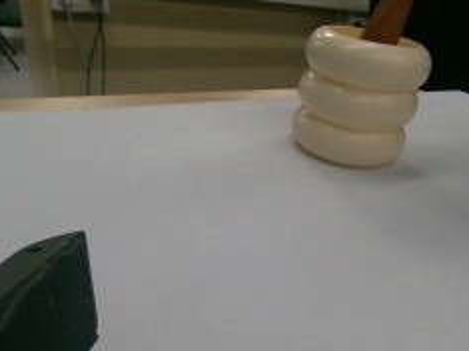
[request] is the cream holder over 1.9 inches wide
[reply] yes
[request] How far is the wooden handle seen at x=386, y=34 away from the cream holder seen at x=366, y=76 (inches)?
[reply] 1.7 inches
